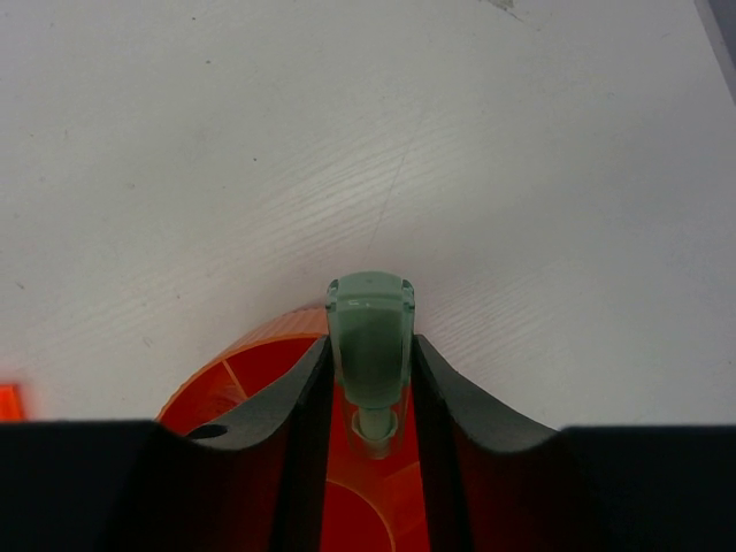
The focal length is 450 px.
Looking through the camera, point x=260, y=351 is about 17.5 cm away.
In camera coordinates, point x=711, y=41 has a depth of 25.4 cm.
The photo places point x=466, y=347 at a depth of 27.1 cm.
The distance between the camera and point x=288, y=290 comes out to 26.6 cm.
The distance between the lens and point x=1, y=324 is 26.5 cm.
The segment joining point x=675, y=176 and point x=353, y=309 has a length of 23.5 cm.
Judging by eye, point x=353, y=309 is 12.9 cm from the camera.
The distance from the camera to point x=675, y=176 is 26.1 cm.
